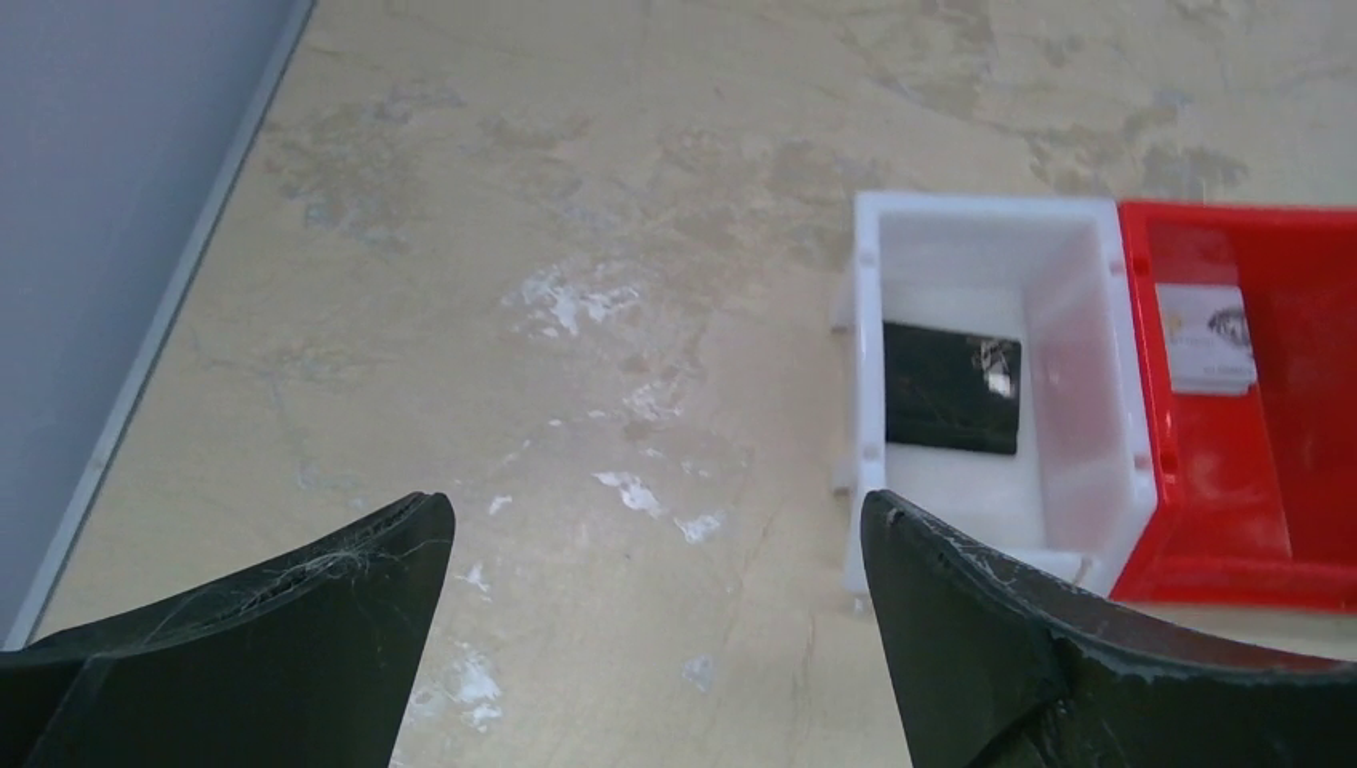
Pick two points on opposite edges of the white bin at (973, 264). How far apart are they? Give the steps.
Physical size ~ 12.0 cm
Edge pixels: (856, 394), (1141, 394)
Size in the image = 1141 - 856 = 285 px
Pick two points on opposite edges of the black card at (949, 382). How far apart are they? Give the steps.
Physical size ~ 6.3 cm
Edge pixels: (943, 446), (955, 333)
Size in the image = sqrt((955 - 943)**2 + (446 - 333)**2) = 114 px
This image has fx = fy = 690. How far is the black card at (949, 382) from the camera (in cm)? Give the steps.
Distance = focal length * physical size / size in the image = 690 * 6.3 / 114 = 38.1 cm
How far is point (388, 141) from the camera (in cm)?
42.6
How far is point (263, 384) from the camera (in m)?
0.383
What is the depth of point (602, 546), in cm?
35.3
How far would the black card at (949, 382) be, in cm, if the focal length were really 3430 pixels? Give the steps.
Distance = focal length * physical size / size in the image = 3430 * 6.3 / 114 = 189.6 cm
